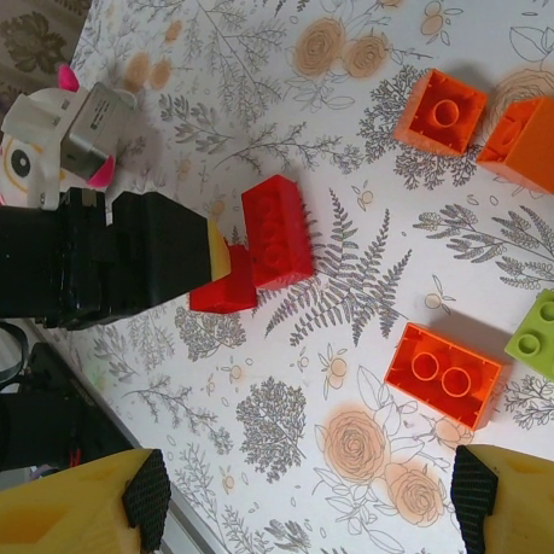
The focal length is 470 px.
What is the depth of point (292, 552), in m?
0.275
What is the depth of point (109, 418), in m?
0.398
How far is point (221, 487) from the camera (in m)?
0.314
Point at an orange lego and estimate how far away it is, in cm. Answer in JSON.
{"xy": [447, 374], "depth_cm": 21.4}
